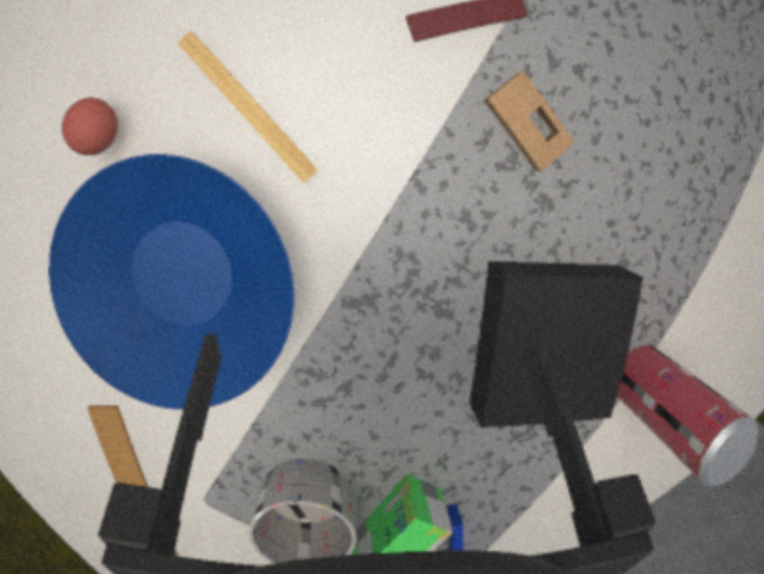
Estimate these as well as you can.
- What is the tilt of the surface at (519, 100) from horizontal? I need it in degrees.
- 0 deg
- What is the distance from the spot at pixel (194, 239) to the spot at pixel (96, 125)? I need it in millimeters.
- 101 mm
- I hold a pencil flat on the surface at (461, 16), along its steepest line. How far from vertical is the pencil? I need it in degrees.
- 89 deg
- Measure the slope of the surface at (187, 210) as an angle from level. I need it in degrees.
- 40 deg
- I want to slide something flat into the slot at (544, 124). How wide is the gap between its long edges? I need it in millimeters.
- 12 mm
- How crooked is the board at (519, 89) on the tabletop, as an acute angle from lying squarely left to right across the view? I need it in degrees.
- 51 deg
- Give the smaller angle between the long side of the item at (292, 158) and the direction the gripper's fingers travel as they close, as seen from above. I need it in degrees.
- 49 deg
